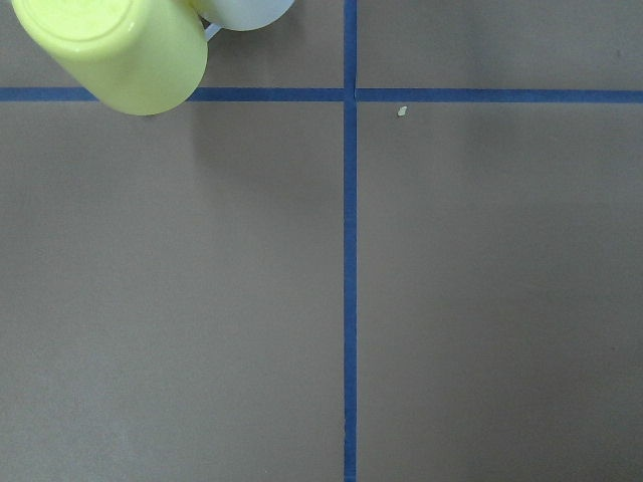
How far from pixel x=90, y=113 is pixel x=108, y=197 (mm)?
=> 62
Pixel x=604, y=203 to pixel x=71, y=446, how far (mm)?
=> 457
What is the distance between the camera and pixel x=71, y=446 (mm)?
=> 364
